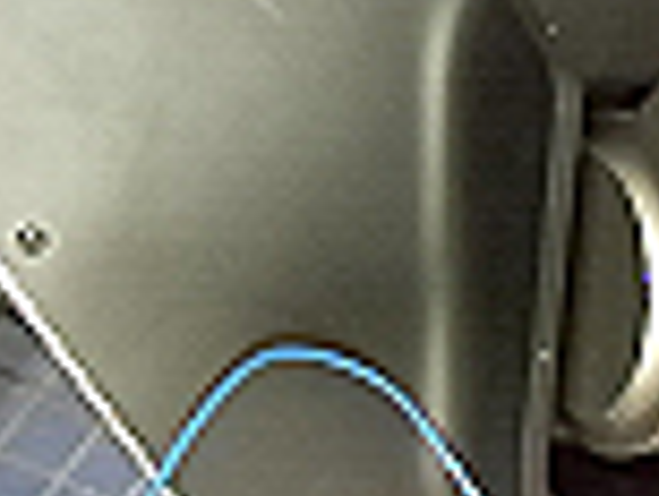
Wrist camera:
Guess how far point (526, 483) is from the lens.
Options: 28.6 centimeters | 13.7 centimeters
28.6 centimeters
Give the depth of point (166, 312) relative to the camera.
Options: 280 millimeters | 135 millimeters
280 millimeters
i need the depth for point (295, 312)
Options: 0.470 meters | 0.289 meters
0.289 meters
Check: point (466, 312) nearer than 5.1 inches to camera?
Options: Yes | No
No
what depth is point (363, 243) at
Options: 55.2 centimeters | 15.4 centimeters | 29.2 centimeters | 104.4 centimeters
29.2 centimeters
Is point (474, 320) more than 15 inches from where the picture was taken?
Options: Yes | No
No
